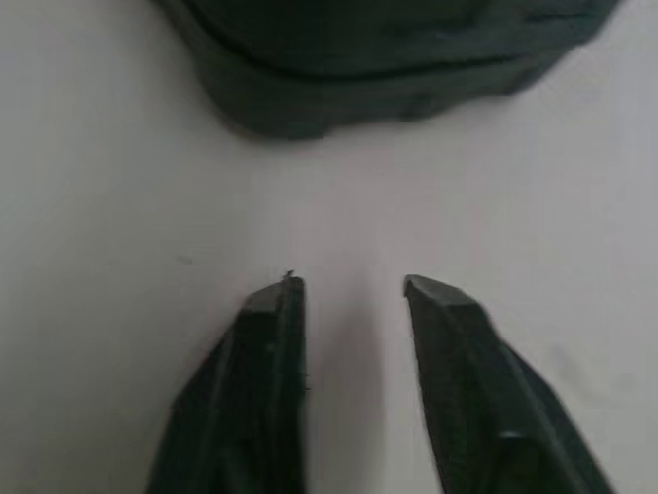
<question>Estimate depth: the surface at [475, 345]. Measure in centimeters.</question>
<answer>7 cm</answer>
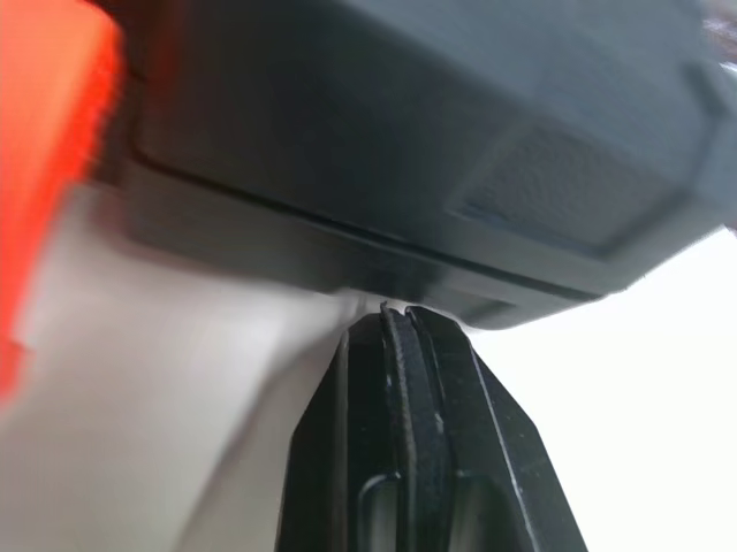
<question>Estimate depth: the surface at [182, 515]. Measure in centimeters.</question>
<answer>7 cm</answer>
